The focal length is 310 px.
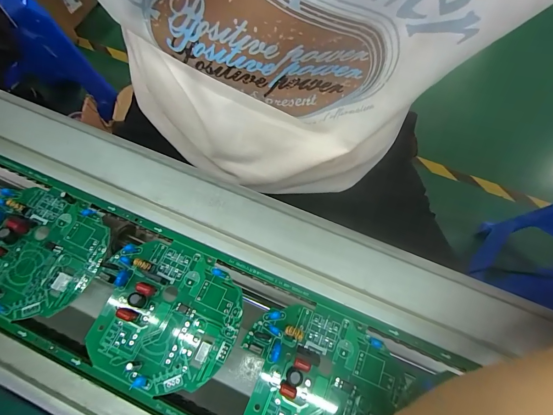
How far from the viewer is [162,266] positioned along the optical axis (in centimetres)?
20.5

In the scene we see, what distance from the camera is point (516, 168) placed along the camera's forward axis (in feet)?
4.39

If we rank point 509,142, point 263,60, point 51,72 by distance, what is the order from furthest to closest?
1. point 509,142
2. point 51,72
3. point 263,60

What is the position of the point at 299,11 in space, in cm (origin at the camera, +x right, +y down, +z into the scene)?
(1.3, -10.8, 16.9)

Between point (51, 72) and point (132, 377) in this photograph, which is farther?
point (51, 72)

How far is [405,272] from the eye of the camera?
0.20 meters

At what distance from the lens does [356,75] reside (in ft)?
0.72

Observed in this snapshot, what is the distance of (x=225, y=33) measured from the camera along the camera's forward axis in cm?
20.4

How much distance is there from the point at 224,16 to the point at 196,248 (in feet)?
0.50

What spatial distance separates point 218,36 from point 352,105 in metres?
0.11

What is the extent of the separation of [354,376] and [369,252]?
0.07 m

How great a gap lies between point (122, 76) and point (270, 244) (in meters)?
1.57

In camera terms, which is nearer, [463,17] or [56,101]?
[463,17]

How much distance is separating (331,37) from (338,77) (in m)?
0.04

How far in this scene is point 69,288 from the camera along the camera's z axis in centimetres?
19.7

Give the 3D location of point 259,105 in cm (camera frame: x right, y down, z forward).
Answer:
(-1.4, -8.9, 26.8)

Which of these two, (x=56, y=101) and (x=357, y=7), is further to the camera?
(x=56, y=101)

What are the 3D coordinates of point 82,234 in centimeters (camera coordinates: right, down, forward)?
(-13.5, 1.9, 21.3)

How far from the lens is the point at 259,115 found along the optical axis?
27.1 centimetres

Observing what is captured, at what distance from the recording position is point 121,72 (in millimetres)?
1434

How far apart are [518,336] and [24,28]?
3.343ft

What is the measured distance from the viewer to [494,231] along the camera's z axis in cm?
84.4

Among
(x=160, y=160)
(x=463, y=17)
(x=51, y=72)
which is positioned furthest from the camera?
(x=51, y=72)
